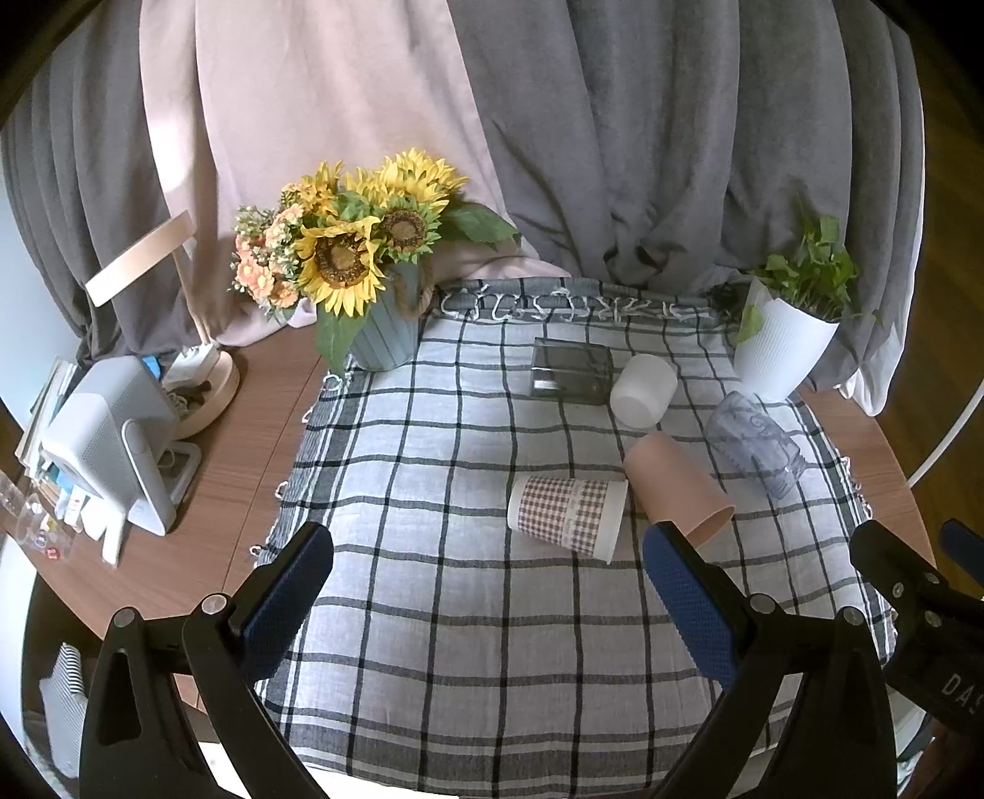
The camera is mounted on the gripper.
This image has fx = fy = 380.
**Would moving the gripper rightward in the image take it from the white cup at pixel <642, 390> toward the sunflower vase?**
no

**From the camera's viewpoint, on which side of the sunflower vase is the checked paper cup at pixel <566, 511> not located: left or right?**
left

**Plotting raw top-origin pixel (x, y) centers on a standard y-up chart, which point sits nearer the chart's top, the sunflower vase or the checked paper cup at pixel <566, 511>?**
the checked paper cup

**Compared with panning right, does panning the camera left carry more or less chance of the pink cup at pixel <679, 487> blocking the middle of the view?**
less

